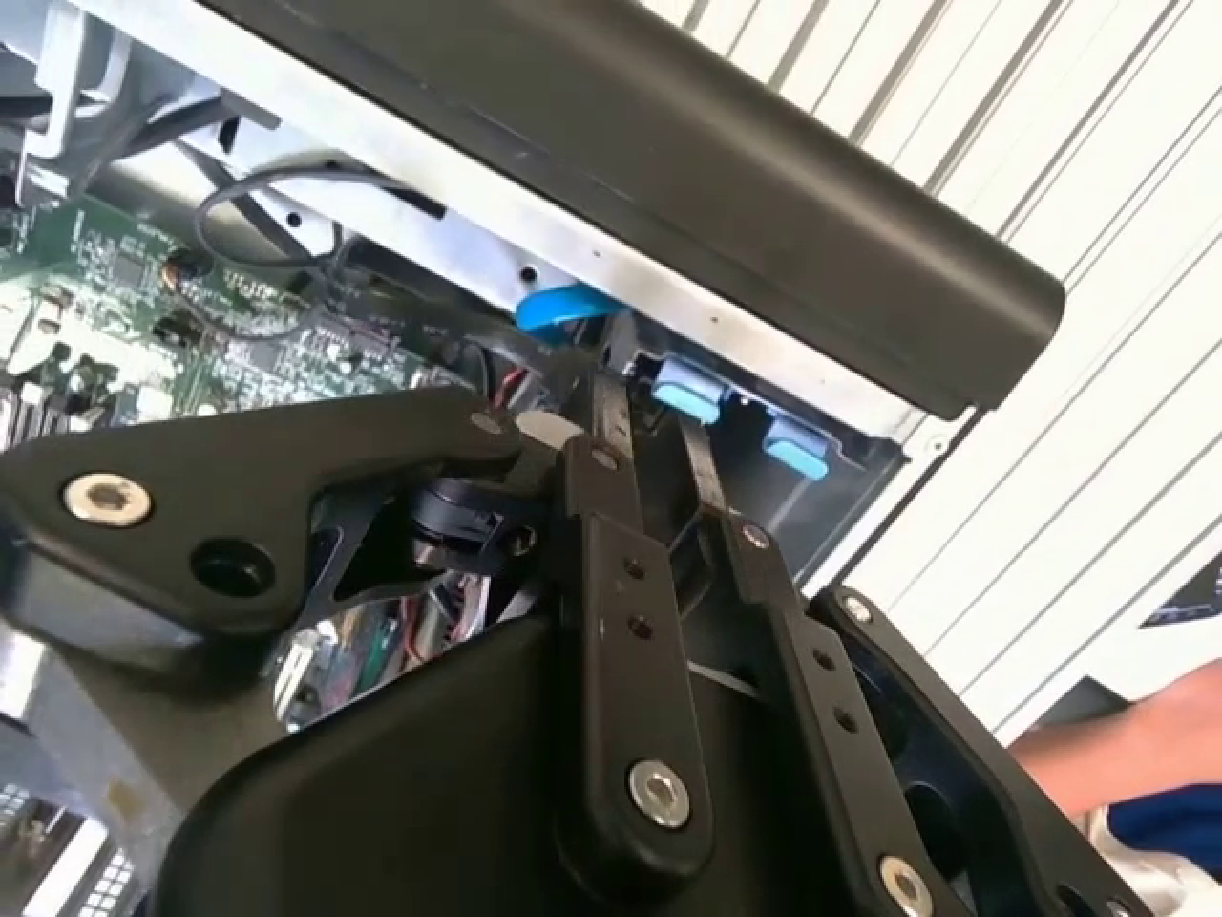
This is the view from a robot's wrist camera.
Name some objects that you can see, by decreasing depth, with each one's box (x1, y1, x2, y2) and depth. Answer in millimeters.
green circuit board: [0, 199, 418, 422], 309 mm
black cable: [321, 222, 361, 306], 297 mm
black cable: [193, 166, 403, 269], 213 mm
black cable: [120, 96, 233, 159], 191 mm
blue plastic tab: [764, 418, 831, 481], 181 mm
blue plastic tab: [516, 285, 624, 332], 176 mm
blue plastic tab: [651, 357, 726, 424], 175 mm

